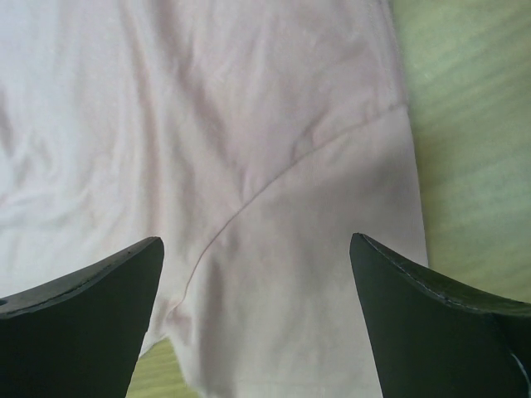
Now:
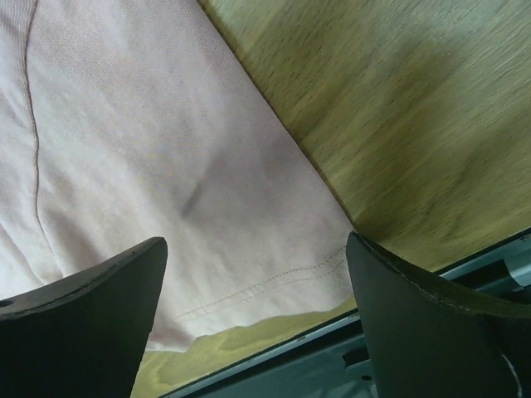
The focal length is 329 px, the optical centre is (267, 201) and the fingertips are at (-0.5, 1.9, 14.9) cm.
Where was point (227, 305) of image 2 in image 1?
[296, 392]
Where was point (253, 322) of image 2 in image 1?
out of view
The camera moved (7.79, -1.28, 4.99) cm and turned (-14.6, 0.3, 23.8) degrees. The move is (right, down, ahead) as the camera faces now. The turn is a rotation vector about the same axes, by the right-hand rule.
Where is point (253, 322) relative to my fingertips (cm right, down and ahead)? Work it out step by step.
Match in image 1: out of view, so can't triangulate
Depth ≈ 20.5 cm
Right of the camera = (x - centre x) · depth / focal length = (253 - 267) · 20.5 / 329 = -0.9 cm
Down from the camera = (y - centre y) · depth / focal length = (322 - 201) · 20.5 / 329 = 7.5 cm
Offset = (right, down, depth) - fingertips = (-0.9, 7.5, 20.5) - (-0.5, 1.9, 14.9) = (-0.4, 5.6, 5.6) cm
Would closing now pinch that exact spot? no
